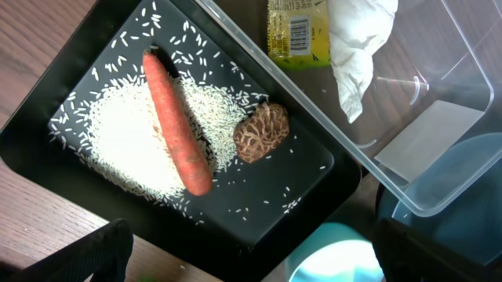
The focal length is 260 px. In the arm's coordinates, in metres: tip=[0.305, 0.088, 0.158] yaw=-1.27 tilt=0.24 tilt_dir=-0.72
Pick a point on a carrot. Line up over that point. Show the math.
Carrot: at (190, 163)
Spot straight below the gripper: (217, 121)
Error right in the image ≈ -0.027 m
Error up in the image ≈ -0.031 m
Image right, in the arm's axes = (cos(yaw), sin(yaw)) = (cos(-1.27), sin(-1.27)) = (0.296, -0.955)
Image up, in the arm's axes = (-sin(yaw), cos(yaw)) = (0.955, 0.296)
Move = error right × image right + error up × image up = -0.027 × (0.296, -0.955) + (-0.031) × (0.955, 0.296) = (-0.038, 0.017) m
Target = tip + move = (0.305, 0.088) + (-0.038, 0.017) = (0.267, 0.105) m
Length of the move = √((-0.038)² + 0.017²) = 0.042 m
Lined up before moving (within 0.02 m)? 0.042 ≥ 0.02, so no
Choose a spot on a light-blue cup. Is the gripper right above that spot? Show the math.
Light-blue cup: at (333, 258)
Spot straight below the gripper: (217, 121)
Error right in the image ≈ 0.146 m
Error up in the image ≈ -0.195 m
Image right, in the arm's axes = (cos(yaw), sin(yaw)) = (cos(-1.27), sin(-1.27)) = (0.296, -0.955)
Image up, in the arm's axes = (-sin(yaw), cos(yaw)) = (0.955, 0.296)
Move = error right × image right + error up × image up = 0.146 × (0.296, -0.955) + (-0.195) × (0.955, 0.296) = (-0.143, -0.197) m
Target = tip + move = (0.305, 0.088) + (-0.143, -0.197) = (0.162, -0.109) m
Length of the move = √((-0.143)² + (-0.197)²) = 0.243 m
Lined up (within 0.02 m)? 0.243 ≥ 0.02, so no
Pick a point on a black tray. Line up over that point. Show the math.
Black tray: at (236, 247)
Spot straight below the gripper: (217, 121)
Error right in the image ≈ 0.016 m
Error up in the image ≈ -0.160 m
Image right, in the arm's axes = (cos(yaw), sin(yaw)) = (cos(-1.27), sin(-1.27)) = (0.296, -0.955)
Image up, in the arm's axes = (-sin(yaw), cos(yaw)) = (0.955, 0.296)
Move = error right × image right + error up × image up = 0.016 × (0.296, -0.955) + (-0.160) × (0.955, 0.296) = (-0.148, -0.063) m
Target = tip + move = (0.305, 0.088) + (-0.148, -0.063) = (0.157, 0.025) m
Length of the move = √((-0.148)² + (-0.063)²) = 0.161 m
Lined up before moving (within 0.02 m)? 0.161 ≥ 0.02, so no
